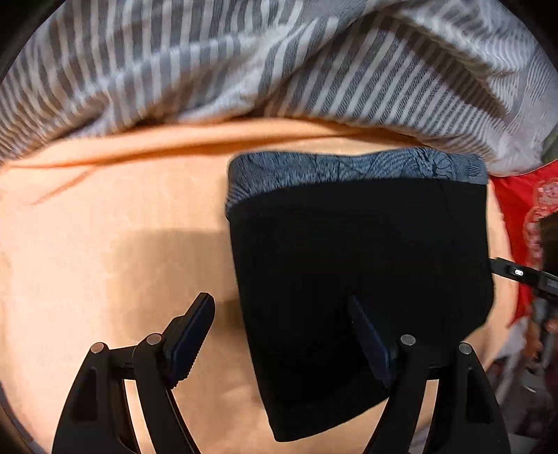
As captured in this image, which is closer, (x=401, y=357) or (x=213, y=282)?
(x=401, y=357)

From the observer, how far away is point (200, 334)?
0.089 m

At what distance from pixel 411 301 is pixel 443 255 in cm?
5.3

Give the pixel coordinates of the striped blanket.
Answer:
(244, 70)

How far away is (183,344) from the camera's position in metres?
0.073

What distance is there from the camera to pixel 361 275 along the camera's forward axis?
0.413 feet

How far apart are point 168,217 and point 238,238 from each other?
5.8 centimetres

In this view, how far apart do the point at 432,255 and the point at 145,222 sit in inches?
8.60

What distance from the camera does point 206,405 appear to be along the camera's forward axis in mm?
120

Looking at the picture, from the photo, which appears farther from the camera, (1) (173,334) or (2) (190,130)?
(2) (190,130)

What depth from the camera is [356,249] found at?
0.429 ft

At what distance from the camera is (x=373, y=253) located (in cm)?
13.1

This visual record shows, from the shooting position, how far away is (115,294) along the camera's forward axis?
12.3cm

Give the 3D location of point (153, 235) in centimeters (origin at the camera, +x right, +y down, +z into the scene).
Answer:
(-9.3, -0.1, 14.0)

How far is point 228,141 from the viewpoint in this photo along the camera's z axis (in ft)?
0.553

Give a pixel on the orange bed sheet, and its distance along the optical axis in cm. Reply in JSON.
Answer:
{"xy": [104, 244], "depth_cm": 12.4}

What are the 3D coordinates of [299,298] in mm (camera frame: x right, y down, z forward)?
(11, 35, 121)

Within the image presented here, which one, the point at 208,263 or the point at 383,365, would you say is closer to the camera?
the point at 383,365

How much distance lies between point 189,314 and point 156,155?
0.137 metres
